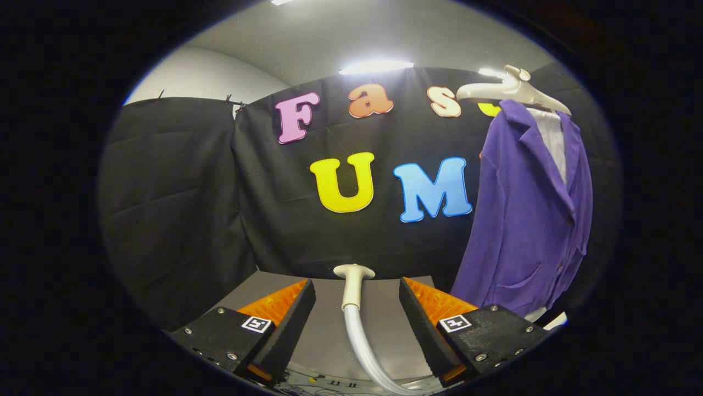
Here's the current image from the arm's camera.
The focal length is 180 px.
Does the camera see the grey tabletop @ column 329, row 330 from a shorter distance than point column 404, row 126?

Yes

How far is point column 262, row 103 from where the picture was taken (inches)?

32.3 inches

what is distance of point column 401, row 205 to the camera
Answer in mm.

794 millimeters

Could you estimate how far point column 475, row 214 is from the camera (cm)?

29.2 centimeters

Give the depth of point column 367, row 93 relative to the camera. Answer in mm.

747 millimeters

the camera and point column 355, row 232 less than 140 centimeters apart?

Yes

